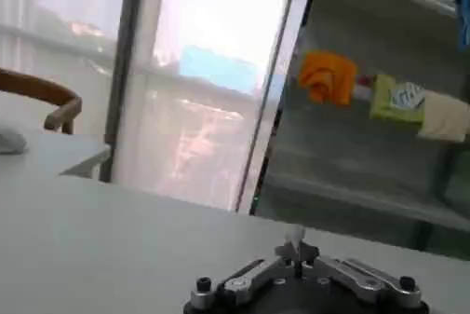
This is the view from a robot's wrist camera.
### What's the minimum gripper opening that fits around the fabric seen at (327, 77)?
Approximately 17.9 centimeters

